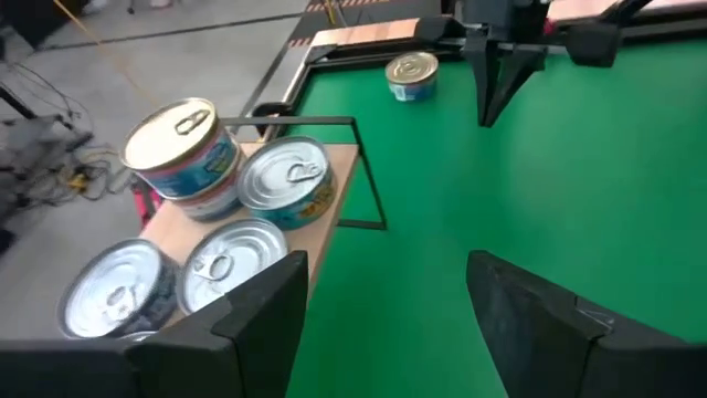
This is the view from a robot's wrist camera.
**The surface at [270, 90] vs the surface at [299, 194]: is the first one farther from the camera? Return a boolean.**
True

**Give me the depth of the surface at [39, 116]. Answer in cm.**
275.7

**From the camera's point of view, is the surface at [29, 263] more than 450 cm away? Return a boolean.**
False

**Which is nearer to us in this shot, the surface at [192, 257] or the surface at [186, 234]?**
surface at [192, 257]

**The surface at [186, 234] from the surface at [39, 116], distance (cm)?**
342.2

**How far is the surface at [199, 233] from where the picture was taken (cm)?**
33.0

